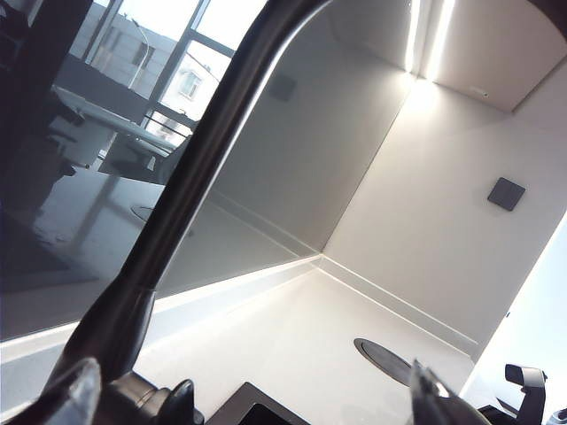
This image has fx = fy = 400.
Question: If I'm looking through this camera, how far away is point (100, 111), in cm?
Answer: 27.8 cm

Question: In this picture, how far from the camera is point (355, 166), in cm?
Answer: 111.4 cm

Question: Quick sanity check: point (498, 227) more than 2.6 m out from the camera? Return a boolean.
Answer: false

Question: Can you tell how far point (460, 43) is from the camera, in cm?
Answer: 98.8 cm

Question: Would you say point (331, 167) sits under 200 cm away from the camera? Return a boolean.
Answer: true

